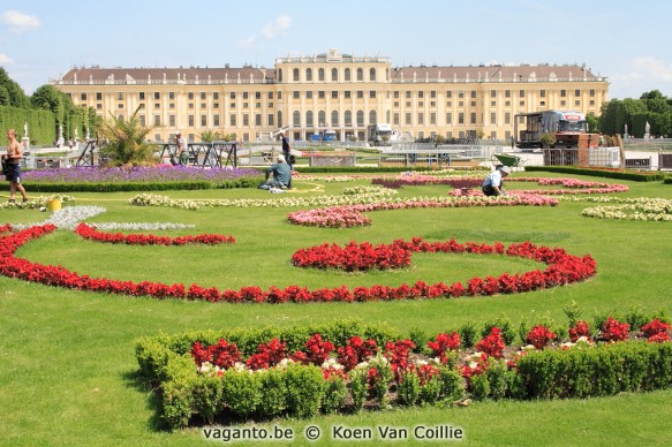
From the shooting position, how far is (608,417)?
4.69 metres

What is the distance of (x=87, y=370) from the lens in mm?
5622

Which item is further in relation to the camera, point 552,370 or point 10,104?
point 10,104

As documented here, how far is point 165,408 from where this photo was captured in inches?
181

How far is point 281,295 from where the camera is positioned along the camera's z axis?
7449mm

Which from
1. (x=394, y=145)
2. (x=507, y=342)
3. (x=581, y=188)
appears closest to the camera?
(x=507, y=342)

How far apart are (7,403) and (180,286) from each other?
2.70 metres

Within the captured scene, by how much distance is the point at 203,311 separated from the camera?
7198 millimetres

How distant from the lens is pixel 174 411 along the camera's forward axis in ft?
15.1

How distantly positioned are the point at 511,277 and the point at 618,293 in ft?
3.09

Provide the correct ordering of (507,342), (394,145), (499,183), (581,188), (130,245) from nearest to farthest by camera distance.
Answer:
(507,342), (130,245), (499,183), (581,188), (394,145)

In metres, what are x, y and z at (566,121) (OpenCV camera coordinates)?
(11.69, -5.17, 44.37)

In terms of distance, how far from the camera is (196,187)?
19644 millimetres

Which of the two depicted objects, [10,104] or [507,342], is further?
[10,104]

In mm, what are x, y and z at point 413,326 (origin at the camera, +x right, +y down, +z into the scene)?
(551, 736, 6242)

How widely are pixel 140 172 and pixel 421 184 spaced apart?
6576mm

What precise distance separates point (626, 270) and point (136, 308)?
4.83 metres

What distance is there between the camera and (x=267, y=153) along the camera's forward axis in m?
36.7

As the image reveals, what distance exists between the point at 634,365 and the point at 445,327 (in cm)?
176

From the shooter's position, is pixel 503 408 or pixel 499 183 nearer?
pixel 503 408

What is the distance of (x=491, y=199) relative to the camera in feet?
51.4

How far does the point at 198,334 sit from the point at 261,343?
42 cm

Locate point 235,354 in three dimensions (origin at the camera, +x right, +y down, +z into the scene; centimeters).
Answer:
(-61, 80, 536)
